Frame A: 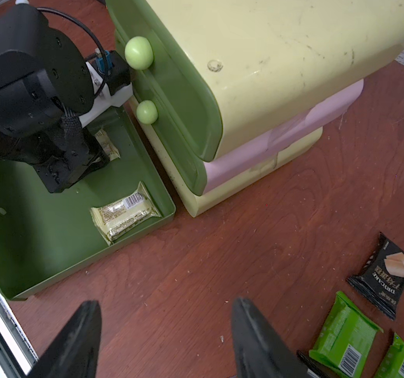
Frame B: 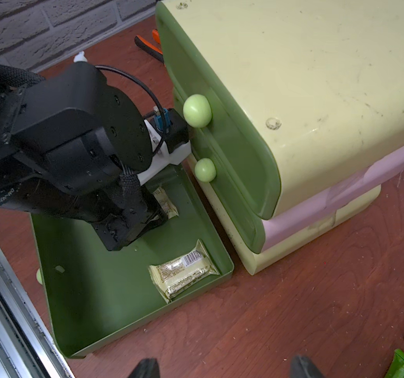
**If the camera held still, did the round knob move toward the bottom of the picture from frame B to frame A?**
No.

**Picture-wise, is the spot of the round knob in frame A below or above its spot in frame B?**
Above.

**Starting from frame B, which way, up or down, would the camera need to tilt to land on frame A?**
Down.

